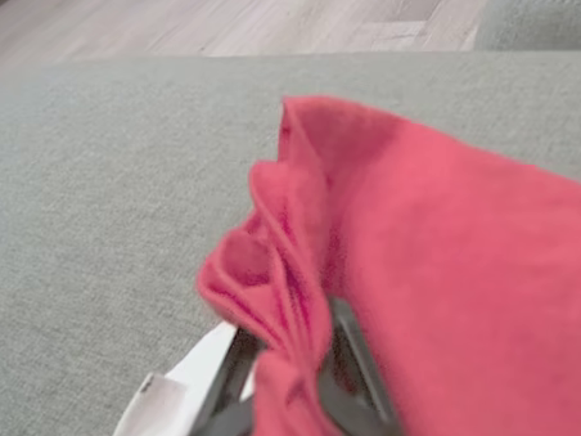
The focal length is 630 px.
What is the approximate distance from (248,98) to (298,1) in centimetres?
112.7

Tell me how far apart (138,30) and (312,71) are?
130.9 centimetres

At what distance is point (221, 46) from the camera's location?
1323 mm

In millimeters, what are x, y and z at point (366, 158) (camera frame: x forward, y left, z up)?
(142, -17, 13)

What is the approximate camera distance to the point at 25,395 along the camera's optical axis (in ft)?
0.666

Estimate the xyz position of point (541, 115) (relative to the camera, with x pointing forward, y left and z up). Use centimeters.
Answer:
(24.6, -9.6, 3.9)

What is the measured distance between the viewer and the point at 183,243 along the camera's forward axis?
0.240 metres

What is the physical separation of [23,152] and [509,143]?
0.855ft

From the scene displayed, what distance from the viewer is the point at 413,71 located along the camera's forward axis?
31.1 cm

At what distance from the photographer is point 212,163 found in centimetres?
28.2

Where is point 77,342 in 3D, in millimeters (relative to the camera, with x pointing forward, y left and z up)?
(215, 73, -43)

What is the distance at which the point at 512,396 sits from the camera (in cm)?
11.2

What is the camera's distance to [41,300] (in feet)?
0.784

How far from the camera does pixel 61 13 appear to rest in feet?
5.947

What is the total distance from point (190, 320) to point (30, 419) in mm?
58

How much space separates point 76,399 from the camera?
195mm
